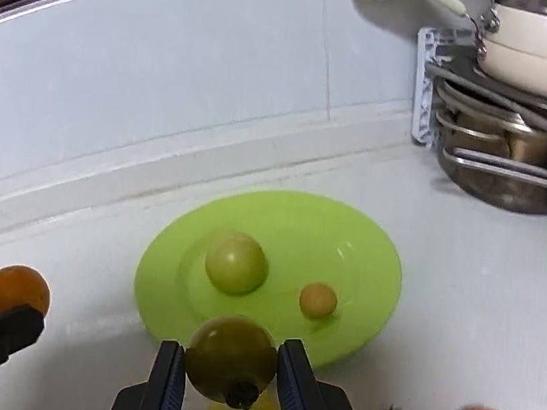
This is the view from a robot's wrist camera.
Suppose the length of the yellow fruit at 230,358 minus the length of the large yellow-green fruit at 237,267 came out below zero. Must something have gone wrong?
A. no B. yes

A. no

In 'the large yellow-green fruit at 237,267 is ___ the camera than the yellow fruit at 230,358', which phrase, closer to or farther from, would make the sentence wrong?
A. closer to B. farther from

A. closer to

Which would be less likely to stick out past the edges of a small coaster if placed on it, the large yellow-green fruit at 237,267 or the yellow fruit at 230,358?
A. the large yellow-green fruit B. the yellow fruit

B. the yellow fruit

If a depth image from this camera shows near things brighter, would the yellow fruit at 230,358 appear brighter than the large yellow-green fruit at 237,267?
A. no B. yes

B. yes

